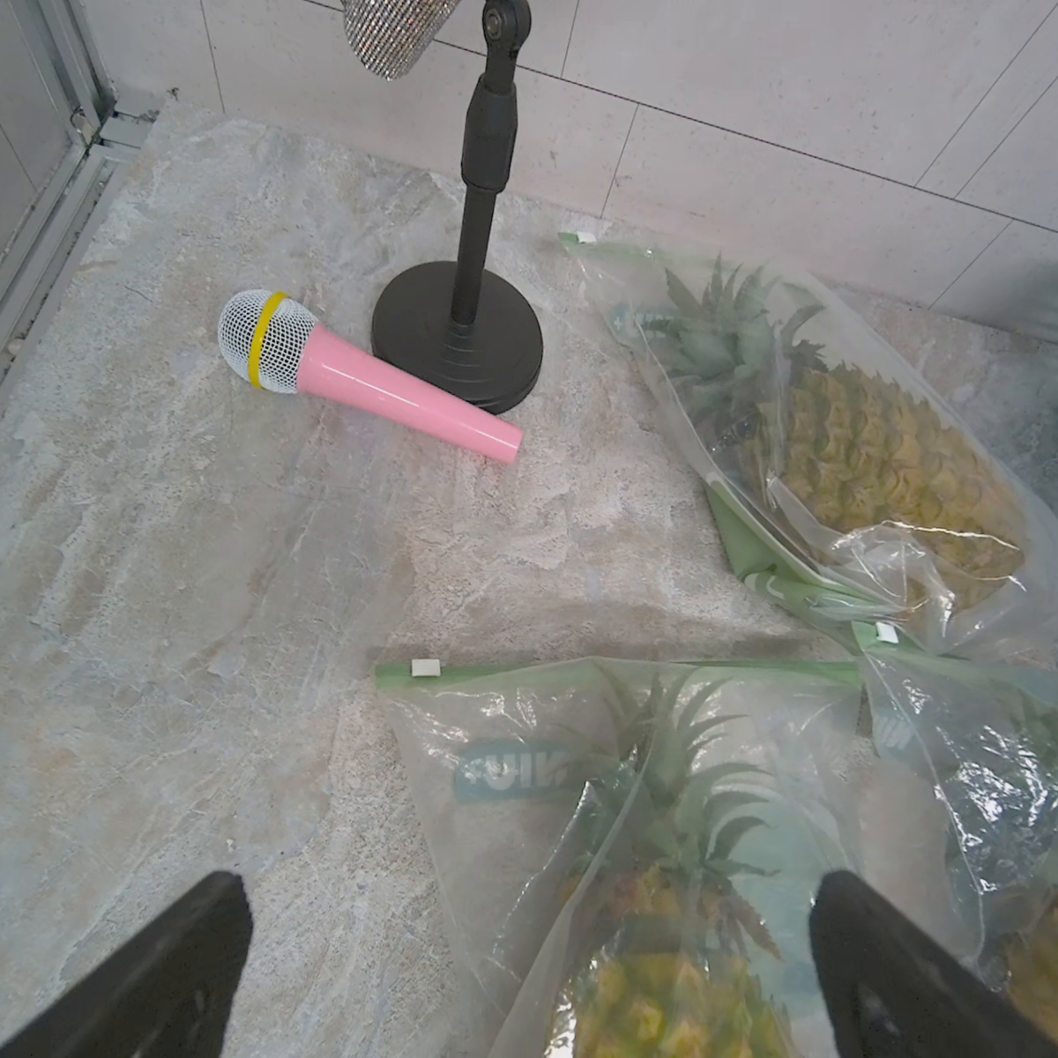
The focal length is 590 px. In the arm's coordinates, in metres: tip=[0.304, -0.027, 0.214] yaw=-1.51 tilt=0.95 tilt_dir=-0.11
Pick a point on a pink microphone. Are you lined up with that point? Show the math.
Pink microphone: pixel (284, 350)
Where the gripper would land if lowered vertically: (434, 877)
Offset right in the picture ≈ -0.100 m
Offset up in the picture ≈ 0.237 m
Picture right, in the arm's axes = (cos(yaw), sin(yaw)) = (cos(-1.51), sin(-1.51)) = (0.061, -0.998)
Picture up, in the arm's axes = (-sin(yaw), cos(yaw)) = (0.998, 0.061)
Move = offset right × picture right + offset up × picture up = -0.100 × (0.061, -0.998) + 0.237 × (0.998, 0.061) = (0.230, 0.114) m
Goal = tip + move = (0.304, -0.027) + (0.230, 0.114) = (0.534, 0.087) m
Distance to move = √(0.230² + 0.114²) = 0.257 m
Lined up (within 0.02 m)? 0.257 ≥ 0.02, so no
